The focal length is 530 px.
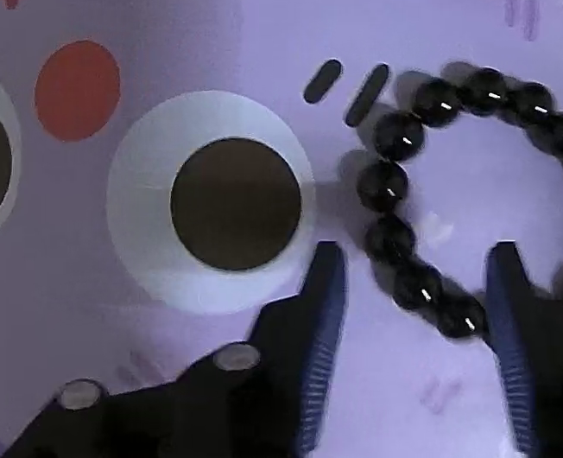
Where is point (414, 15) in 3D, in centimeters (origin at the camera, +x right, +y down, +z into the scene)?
(4.2, -6.9, 15.8)

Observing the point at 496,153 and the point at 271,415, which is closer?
the point at 271,415

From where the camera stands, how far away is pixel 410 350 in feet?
0.52

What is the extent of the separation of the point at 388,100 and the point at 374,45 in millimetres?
19

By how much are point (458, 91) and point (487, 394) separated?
0.10 m

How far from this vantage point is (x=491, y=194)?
0.16 metres

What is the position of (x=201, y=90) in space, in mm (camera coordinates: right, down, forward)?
(-26, -42, 163)

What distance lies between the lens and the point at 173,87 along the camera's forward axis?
164 mm

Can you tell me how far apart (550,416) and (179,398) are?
57 millimetres

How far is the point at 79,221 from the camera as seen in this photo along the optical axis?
16.6 centimetres

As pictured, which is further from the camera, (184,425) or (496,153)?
(496,153)

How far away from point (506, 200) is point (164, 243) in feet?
0.35

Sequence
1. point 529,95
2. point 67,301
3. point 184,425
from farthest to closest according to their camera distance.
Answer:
1. point 67,301
2. point 529,95
3. point 184,425

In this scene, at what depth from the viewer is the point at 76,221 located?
0.17 meters

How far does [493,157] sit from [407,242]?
0.04 metres

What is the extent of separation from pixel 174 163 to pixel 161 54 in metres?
0.04

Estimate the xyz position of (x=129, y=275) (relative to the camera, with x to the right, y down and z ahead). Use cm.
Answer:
(-4.9, 1.6, 16.5)

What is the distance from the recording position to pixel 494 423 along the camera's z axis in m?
0.16

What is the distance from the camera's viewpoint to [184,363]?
6.45 inches

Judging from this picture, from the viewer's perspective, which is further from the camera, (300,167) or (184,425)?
(300,167)

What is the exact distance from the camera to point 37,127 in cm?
16.8

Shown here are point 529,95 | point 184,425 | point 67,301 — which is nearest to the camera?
point 184,425

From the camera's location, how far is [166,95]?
164 millimetres
